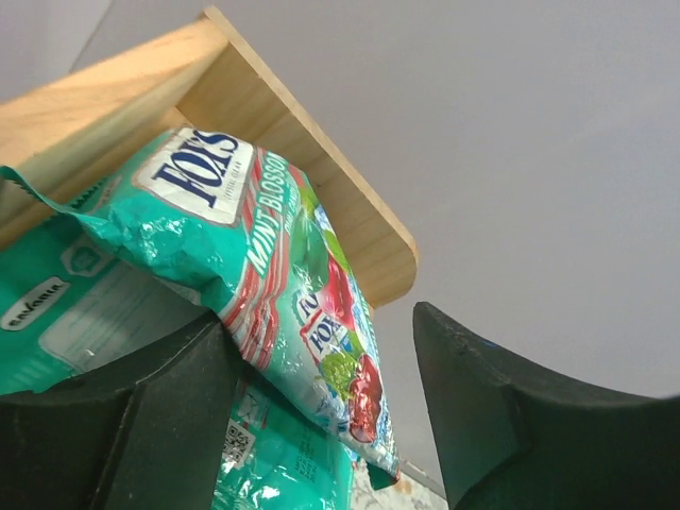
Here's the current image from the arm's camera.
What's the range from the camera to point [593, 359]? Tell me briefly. Maybe 64.0 cm.
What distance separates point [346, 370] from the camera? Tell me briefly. I'd say 15.7 cm.
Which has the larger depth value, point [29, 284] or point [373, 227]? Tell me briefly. Looks like point [373, 227].
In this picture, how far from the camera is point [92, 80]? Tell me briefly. 12.5 cm, roughly.
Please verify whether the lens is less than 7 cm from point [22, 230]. nope
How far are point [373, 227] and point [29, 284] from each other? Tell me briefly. I get 17.4 cm.
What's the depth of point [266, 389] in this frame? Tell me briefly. Somewhere near 16.0 cm.
